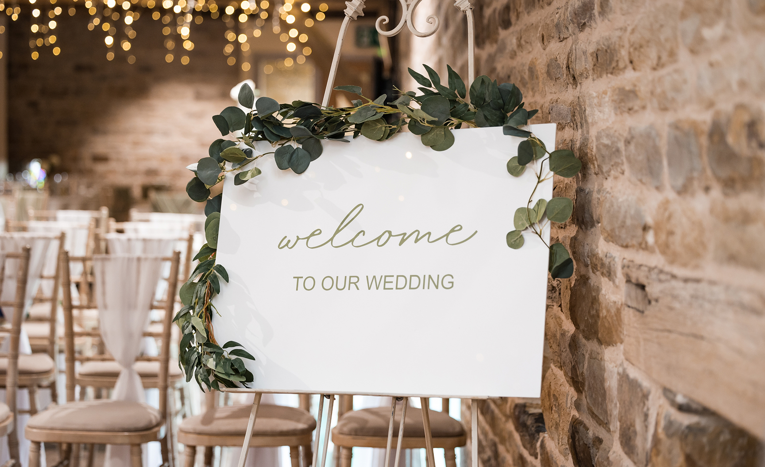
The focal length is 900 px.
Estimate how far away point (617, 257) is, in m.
1.870
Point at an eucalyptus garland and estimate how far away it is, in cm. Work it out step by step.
Location: (306, 148)
Endpoints: (180, 289), (523, 105)
Span in pixels = √((523 - 180)² + (289 - 105)²) = 389 px
Real span ≈ 86.7 cm
Depth = focal length × real span / span in pixels = 900 × 86.7 / 389 = 200.6 cm
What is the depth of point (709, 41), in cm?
158.6
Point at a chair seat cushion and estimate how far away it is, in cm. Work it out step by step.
Location: (97, 416)
Endpoints: (27, 422), (160, 416)
Span in pixels = √((160 - 27)² + (422 - 416)²) = 133 px
Real span ≈ 39.4 cm
Depth = focal length × real span / span in pixels = 900 × 39.4 / 133 = 266.6 cm
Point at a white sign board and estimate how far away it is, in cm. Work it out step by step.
Location: (388, 270)
Endpoints: (229, 275), (546, 266)
Span in pixels = √((546 - 229)² + (275 - 266)²) = 317 px
Real span ≈ 69.3 cm
Depth = focal length × real span / span in pixels = 900 × 69.3 / 317 = 196.8 cm
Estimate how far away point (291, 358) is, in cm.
197.2
